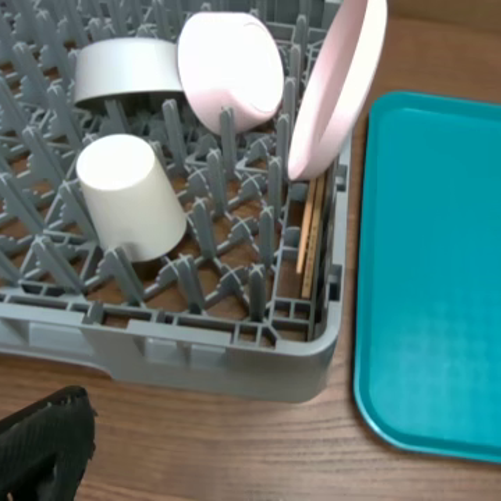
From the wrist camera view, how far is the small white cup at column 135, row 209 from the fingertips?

287 mm.

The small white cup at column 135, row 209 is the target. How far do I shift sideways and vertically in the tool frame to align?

133 mm to the left; 49 mm down.

